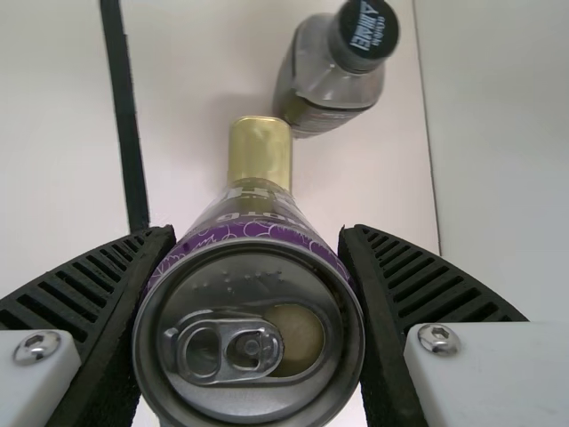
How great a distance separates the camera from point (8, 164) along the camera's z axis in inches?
12.08

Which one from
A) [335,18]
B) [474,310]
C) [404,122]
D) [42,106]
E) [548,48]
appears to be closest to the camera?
[474,310]

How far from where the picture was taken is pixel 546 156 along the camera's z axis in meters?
0.262

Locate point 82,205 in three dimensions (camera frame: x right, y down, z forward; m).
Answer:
(-0.186, -0.006, 0.318)

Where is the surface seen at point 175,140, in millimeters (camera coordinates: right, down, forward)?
(-105, -70, 334)

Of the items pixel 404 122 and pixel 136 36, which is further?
pixel 404 122

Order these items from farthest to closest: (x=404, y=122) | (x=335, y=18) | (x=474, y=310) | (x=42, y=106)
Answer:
(x=404, y=122) > (x=42, y=106) > (x=335, y=18) > (x=474, y=310)

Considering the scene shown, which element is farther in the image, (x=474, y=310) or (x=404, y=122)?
(x=404, y=122)

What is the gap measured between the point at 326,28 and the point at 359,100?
52 millimetres

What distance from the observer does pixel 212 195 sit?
1.121 ft

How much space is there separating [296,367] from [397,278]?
33 millimetres

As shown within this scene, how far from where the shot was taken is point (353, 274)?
3.77 inches

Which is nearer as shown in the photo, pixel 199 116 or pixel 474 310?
pixel 474 310

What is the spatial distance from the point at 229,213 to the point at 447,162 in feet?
1.081

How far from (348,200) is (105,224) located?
0.240 meters

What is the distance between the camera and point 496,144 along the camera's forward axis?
304 mm

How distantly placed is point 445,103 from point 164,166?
0.290m

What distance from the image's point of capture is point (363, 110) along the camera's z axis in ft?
0.829

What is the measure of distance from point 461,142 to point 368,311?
0.321 meters

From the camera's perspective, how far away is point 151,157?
330 mm

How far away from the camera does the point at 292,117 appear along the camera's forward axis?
0.939 feet

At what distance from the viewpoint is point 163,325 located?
0.268 ft

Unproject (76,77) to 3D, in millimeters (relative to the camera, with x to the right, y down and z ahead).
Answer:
(-192, -124, 317)
